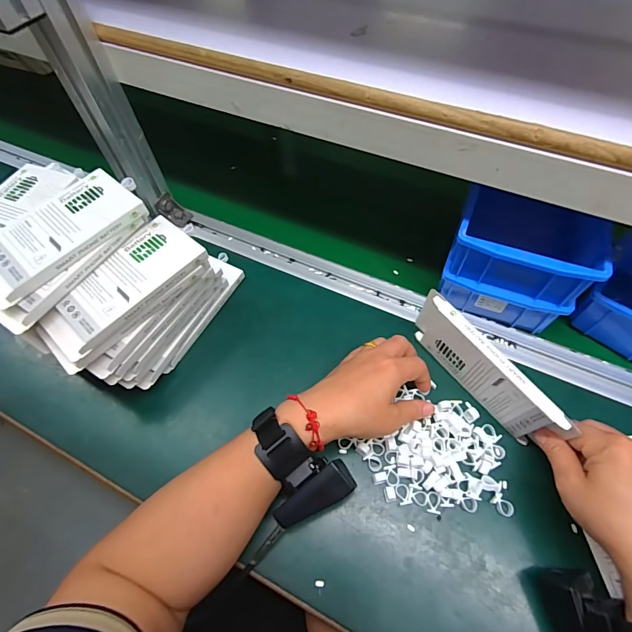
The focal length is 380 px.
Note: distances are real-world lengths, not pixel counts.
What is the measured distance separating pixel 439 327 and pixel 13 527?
119.1cm

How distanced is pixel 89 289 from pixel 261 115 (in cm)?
22.8

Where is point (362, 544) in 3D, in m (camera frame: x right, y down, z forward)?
(0.041, 0.202, 0.334)

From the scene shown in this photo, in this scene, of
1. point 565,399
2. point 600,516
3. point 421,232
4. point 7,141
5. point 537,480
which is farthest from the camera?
point 7,141

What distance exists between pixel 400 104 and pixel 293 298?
0.799 feet

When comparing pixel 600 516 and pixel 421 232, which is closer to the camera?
pixel 600 516

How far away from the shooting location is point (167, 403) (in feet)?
1.326

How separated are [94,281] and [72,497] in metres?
0.972

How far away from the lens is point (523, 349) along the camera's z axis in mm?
432

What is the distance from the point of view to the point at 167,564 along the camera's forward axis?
0.271 metres

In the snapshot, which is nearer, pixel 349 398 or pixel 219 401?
pixel 349 398

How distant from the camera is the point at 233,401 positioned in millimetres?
400

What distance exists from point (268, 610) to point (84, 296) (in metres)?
0.372

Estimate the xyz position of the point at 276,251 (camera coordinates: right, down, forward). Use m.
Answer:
(-0.053, -0.088, 0.517)

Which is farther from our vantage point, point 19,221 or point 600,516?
point 19,221

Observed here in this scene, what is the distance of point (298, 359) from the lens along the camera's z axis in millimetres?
423

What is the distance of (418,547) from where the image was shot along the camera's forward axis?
33.0 cm

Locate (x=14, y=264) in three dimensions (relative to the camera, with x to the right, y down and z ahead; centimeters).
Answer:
(-26.2, -4.5, 32.8)

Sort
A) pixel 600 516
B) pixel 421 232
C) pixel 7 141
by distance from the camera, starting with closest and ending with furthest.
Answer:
pixel 600 516, pixel 421 232, pixel 7 141

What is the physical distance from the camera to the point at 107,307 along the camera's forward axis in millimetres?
337

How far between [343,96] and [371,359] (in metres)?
0.224

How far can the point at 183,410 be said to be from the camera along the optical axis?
1.315ft

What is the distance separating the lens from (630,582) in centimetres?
25.8
